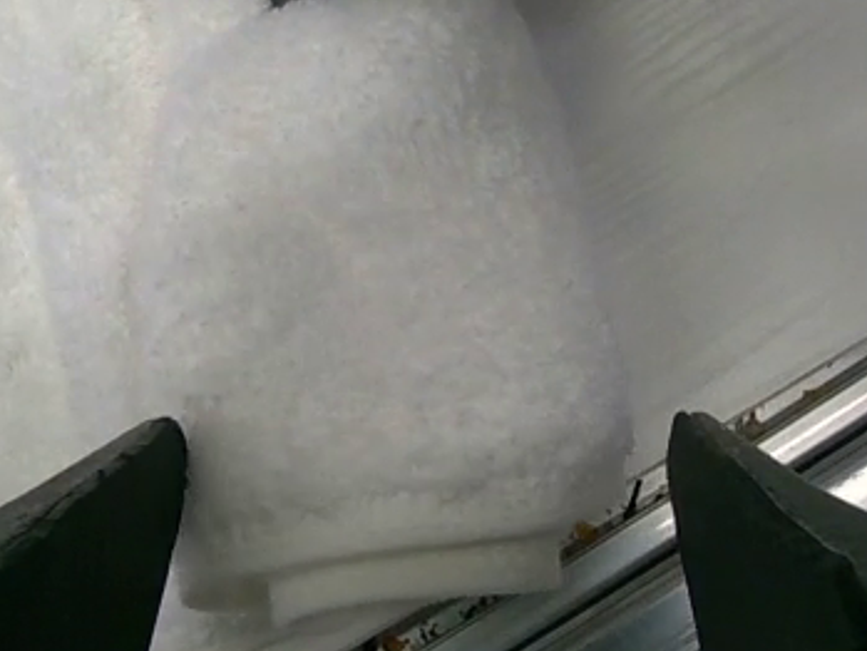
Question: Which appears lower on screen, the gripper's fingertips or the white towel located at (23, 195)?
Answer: The gripper's fingertips

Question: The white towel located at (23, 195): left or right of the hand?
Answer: Left

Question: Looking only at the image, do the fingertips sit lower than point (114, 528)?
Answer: No

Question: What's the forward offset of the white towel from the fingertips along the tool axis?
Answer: 0.069 m

